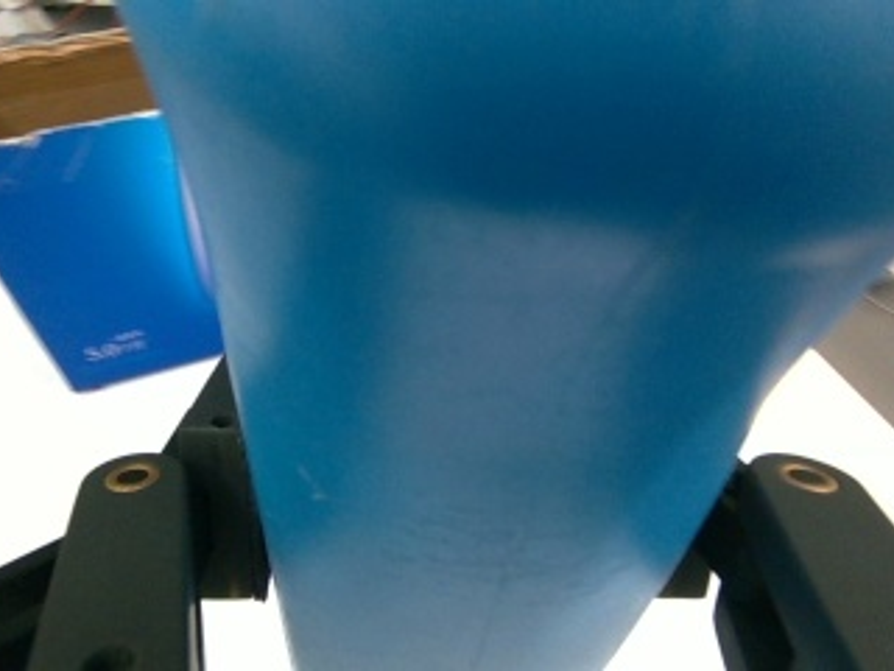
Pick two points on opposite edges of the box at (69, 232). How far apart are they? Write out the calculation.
Real size ≈ 18.6 cm
Endpoints: (18, 47), (110, 381)
Size in the image = sqrt((110 - 18)^2 + (381 - 47)^2) = 346 px
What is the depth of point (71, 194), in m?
0.270
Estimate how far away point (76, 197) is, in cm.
27.3
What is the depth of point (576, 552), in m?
0.064
